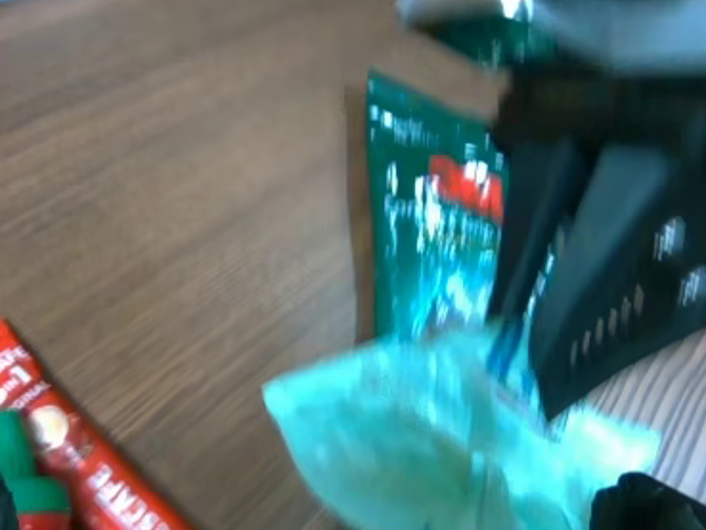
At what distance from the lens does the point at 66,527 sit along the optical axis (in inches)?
7.80

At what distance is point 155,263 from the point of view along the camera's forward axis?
0.963ft

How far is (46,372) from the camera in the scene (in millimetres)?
250

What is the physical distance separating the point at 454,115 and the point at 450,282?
133 millimetres

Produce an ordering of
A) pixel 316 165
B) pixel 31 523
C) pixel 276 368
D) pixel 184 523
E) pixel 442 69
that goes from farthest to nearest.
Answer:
pixel 442 69
pixel 316 165
pixel 276 368
pixel 184 523
pixel 31 523

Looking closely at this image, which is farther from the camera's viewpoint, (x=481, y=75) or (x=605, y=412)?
(x=481, y=75)

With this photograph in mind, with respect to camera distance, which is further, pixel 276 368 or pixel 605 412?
pixel 605 412

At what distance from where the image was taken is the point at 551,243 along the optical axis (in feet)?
0.603

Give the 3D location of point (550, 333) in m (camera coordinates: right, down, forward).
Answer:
(0.051, 0.018, 0.165)

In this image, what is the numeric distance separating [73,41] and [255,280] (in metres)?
0.169

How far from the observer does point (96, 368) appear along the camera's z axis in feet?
0.851

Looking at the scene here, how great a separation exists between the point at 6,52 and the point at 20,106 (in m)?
0.035

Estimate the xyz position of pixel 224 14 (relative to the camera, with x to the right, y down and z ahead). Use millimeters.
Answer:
(-82, -158, 393)

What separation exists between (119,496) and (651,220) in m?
0.203

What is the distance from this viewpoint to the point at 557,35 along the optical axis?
15.4 centimetres

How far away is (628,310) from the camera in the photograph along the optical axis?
0.595ft

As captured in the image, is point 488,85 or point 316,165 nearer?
point 316,165

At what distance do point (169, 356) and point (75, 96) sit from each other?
15.1 cm

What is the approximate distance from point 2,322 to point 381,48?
0.308 metres

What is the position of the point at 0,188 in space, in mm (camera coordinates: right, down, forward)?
(-164, -36, 279)

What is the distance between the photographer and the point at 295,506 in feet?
0.876

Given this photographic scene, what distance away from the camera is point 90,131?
313 mm

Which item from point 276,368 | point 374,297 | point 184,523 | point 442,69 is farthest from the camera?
point 442,69
